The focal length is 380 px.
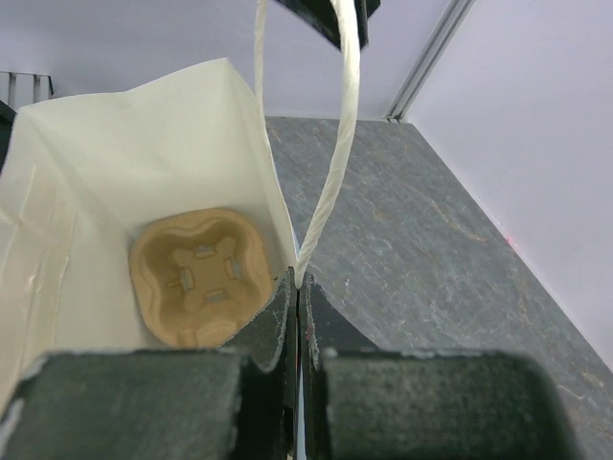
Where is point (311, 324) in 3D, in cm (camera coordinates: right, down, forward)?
(0.2, 2.3, 9.4)

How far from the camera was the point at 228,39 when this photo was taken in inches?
25.33

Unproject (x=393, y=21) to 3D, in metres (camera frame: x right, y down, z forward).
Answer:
(0.176, -0.416, 0.739)

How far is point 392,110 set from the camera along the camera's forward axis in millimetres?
930

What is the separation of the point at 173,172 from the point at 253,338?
7.50 inches

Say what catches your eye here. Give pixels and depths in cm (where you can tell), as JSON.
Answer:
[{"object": "carrier", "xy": [202, 278], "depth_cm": 29.9}, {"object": "white handle", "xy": [343, 144]}]

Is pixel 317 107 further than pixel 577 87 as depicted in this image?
Yes

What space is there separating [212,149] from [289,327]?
0.575 ft

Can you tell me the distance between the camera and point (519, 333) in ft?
1.874

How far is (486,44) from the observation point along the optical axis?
2.388 ft

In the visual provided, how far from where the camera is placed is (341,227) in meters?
0.589

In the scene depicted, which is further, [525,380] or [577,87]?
[577,87]

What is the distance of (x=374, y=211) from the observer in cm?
63.9

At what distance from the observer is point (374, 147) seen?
771mm

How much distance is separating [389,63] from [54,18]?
0.620m

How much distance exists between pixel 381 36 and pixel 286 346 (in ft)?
2.662

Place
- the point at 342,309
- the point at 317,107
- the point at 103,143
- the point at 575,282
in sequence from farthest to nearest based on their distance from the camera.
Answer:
the point at 317,107, the point at 575,282, the point at 342,309, the point at 103,143

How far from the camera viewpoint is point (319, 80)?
2.576 ft
